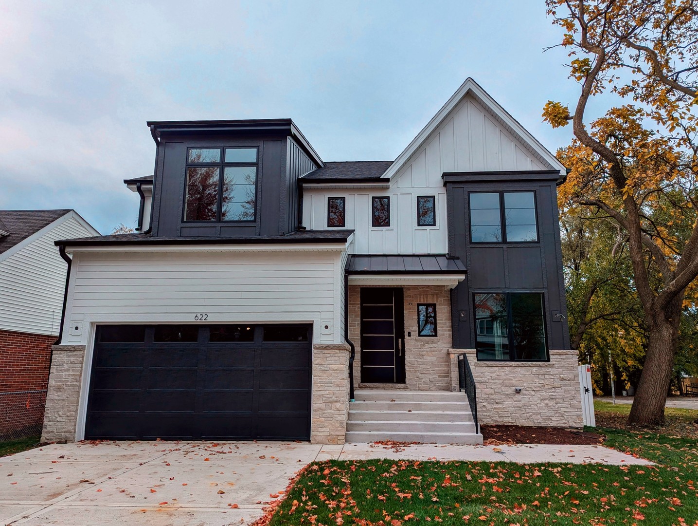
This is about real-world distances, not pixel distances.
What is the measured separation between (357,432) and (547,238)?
6789 mm

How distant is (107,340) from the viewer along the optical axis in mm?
9320

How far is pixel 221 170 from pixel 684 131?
11.4m

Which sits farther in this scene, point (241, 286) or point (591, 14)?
point (591, 14)

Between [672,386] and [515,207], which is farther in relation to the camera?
[672,386]

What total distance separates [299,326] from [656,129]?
1119 cm

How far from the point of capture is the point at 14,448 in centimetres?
898

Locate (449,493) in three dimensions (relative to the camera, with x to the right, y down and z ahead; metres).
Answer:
(1.18, 2.69, 5.19)

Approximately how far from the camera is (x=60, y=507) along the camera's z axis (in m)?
4.83

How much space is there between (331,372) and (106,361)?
471 cm

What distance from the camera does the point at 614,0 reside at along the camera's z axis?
1181 cm

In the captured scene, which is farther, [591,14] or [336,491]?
[591,14]

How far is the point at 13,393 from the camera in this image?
472 inches

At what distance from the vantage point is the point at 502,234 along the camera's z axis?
448 inches

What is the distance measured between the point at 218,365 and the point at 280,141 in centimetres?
534

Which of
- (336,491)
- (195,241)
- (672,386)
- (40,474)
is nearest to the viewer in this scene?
(336,491)

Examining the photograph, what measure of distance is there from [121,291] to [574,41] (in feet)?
43.7

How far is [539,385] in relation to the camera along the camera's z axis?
10.5 m

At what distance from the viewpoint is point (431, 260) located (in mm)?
11148

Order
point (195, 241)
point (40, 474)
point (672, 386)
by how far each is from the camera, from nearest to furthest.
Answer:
1. point (40, 474)
2. point (195, 241)
3. point (672, 386)

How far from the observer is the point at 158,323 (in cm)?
925

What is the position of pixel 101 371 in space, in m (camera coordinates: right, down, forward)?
(-5.11, 2.24, 9.16)

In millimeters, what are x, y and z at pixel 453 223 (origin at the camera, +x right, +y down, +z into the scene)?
(2725, -1033, 11555)
